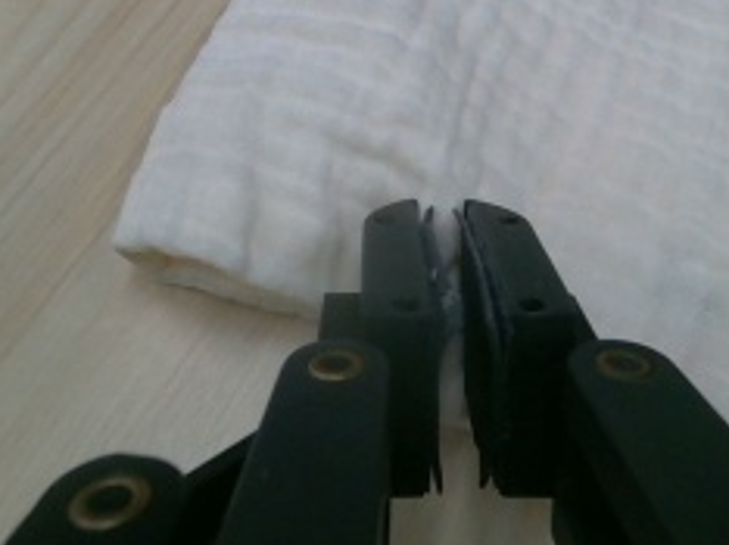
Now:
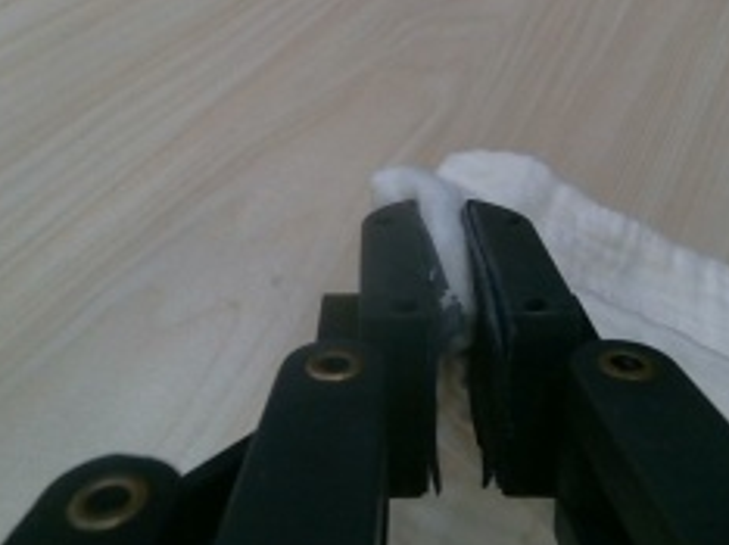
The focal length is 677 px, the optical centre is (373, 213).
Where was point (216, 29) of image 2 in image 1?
out of view
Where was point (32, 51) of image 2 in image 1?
out of view
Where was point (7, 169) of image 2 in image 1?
out of view
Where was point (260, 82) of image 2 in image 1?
out of view
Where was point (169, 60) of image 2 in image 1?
out of view
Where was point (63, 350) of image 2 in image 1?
out of view
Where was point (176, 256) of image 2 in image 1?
out of view
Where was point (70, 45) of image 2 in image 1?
out of view
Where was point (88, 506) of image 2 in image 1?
on the gripper
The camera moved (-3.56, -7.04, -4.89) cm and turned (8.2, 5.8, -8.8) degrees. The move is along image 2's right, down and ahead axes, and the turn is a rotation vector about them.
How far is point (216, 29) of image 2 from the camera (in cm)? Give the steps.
Match in image 1: out of view, so can't triangulate
Depth ≈ 25.1 cm
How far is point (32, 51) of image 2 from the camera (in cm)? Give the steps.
Match in image 1: out of view, so can't triangulate
Depth ≈ 22.3 cm
